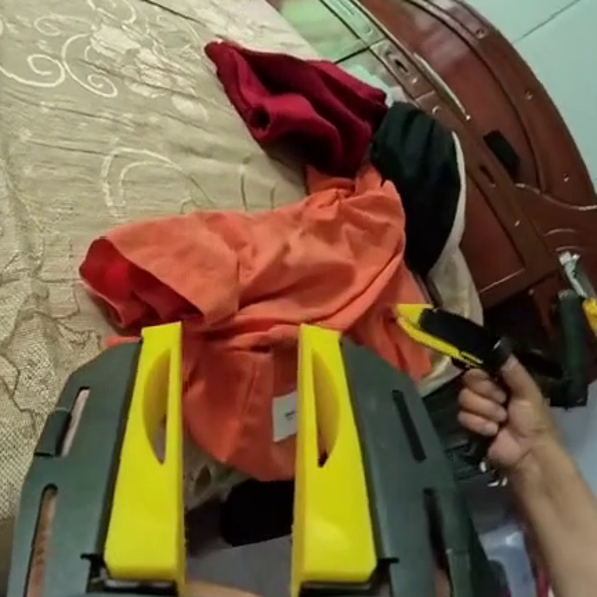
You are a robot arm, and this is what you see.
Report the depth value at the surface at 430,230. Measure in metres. 0.960 metres.
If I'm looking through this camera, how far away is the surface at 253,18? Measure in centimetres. 140.0 centimetres.
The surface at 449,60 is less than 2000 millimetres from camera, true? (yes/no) Yes.
